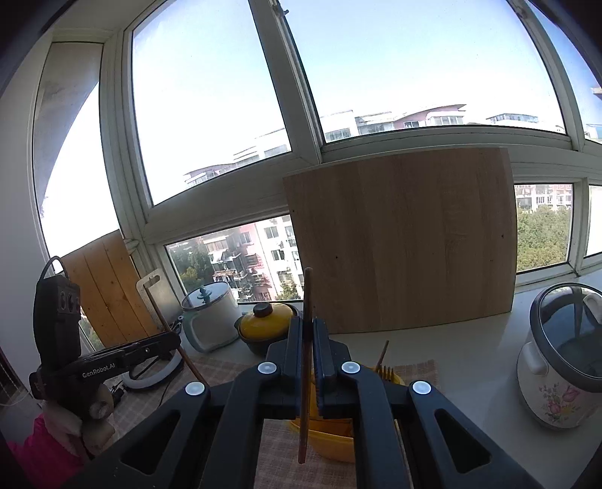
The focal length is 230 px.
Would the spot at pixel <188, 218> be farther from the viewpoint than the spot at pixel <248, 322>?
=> Yes
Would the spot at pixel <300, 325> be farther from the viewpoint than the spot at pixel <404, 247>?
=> No
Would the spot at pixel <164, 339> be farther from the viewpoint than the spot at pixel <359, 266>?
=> No
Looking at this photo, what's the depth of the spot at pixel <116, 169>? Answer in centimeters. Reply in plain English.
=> I'd estimate 64.2 centimeters.
